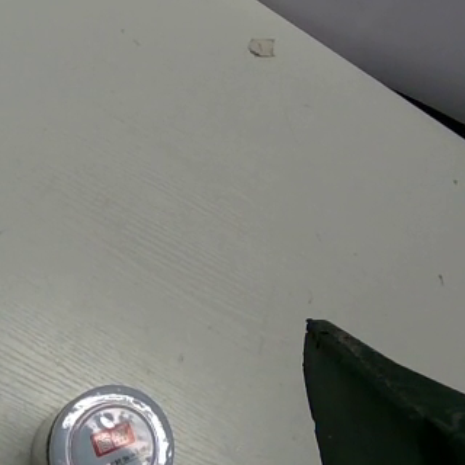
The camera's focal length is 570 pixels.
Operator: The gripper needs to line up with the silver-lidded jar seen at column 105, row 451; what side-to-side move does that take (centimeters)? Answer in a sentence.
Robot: Compared with the fingertips, the silver-lidded jar seen at column 105, row 451 sits off to the side by 2.3 cm to the left.
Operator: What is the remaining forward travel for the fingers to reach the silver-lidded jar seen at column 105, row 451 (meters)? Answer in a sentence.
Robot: In the gripper's forward direction, the gap from the tips to the silver-lidded jar seen at column 105, row 451 measures 0.023 m.
